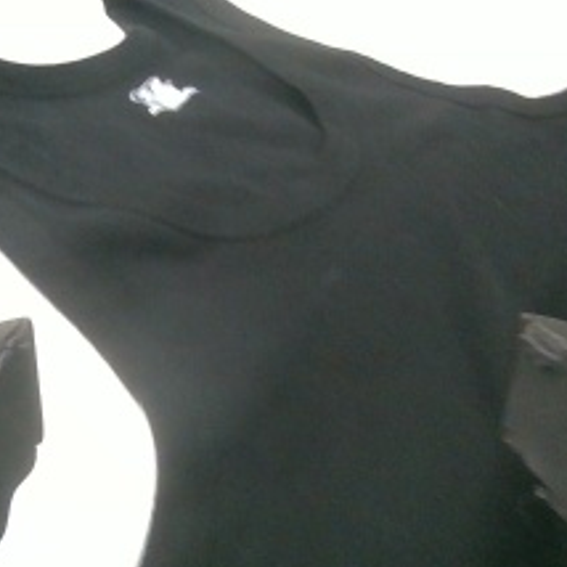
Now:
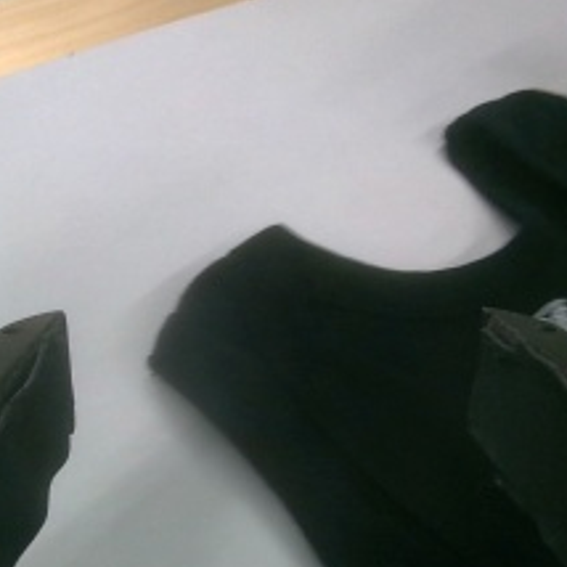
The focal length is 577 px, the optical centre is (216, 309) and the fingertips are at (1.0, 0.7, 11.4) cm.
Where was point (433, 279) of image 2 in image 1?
[60, 67]
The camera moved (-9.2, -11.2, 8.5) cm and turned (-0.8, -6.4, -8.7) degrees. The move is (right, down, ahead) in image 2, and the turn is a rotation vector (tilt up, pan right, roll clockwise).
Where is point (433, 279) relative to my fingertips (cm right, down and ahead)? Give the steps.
Same point in image 1: (60, 67)
Lens distortion: small
With the camera's turn undone = (60, 67) rotated by (0.8, 6.4, 8.7) degrees = (165, 47)
Disparity in x = 165 - 433 = -268 px
Pixels from centre = 165 - 216 = -51 px
Depth = (focal length * move right - pixels from centre * move ahead) / disparity = (577 * (-9.2) - (-51) * 8.5) / (-268) = (-5308.4 - (-433.5)) / (-268) = -4874.9 / (-268) = 18.2 cm
Right of the camera = (x - centre x) * depth / focal length = (433 - 216) * 18.2 / 577 = 6.8 cm
Down from the camera = (y - centre y) * depth / focal length = (279 - 309) * 18.2 / 577 = -0.9 cm
Offset = (right, down, depth) - fingertips = (6.8, -0.9, 18.2) - (1.0, 0.7, 11.4) = (5.8, -1.6, 6.8) cm
Between the fingers? no
